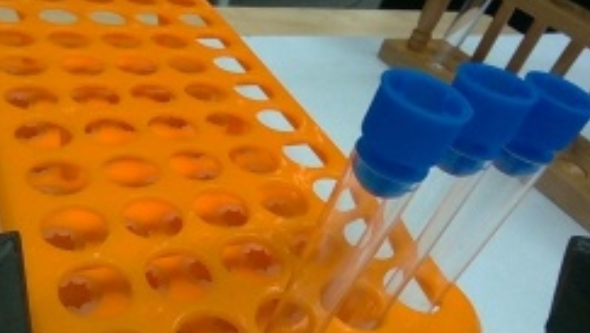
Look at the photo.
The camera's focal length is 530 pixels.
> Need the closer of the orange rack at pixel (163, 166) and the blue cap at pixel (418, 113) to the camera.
The blue cap is nearer.
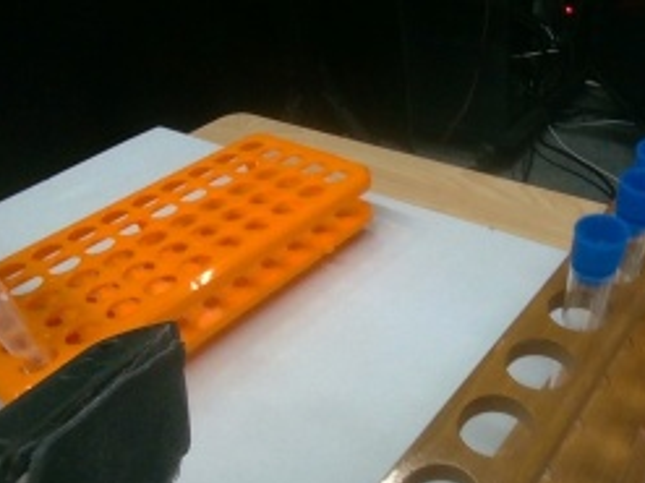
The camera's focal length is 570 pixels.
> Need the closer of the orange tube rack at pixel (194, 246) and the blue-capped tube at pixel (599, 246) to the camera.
The blue-capped tube is nearer.
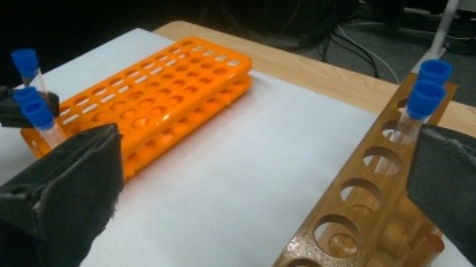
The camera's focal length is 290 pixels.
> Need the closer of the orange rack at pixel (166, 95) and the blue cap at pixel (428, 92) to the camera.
The blue cap is nearer.
